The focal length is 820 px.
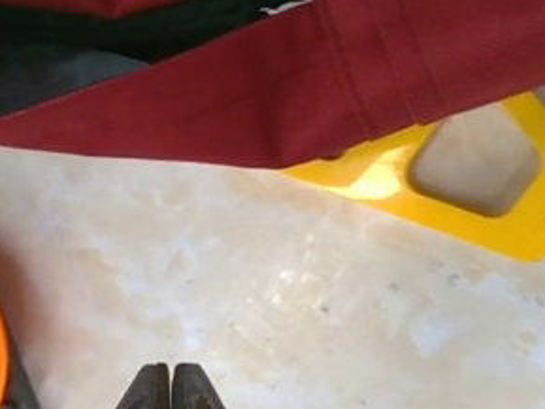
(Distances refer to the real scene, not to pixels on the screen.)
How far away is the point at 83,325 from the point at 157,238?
48 millimetres

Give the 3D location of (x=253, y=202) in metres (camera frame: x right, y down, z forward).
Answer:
(-0.008, 0.000, 0.296)

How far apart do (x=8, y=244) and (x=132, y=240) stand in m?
0.06

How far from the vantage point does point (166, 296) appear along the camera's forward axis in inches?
12.04

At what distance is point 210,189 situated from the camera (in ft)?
0.98

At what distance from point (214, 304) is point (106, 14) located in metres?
0.13

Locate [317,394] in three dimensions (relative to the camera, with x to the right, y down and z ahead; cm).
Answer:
(1.6, 6.9, 29.4)

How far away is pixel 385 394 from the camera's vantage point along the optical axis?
0.29 metres

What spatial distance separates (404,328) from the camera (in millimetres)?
286

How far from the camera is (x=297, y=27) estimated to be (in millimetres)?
212

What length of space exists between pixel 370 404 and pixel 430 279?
4.9cm

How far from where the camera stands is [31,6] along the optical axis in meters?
0.20

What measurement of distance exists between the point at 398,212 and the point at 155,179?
0.09 meters

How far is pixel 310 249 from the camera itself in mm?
292

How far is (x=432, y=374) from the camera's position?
0.28 meters

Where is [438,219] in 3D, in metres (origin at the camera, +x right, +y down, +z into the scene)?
(0.054, 0.005, 0.275)

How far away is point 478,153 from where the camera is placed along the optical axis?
276mm
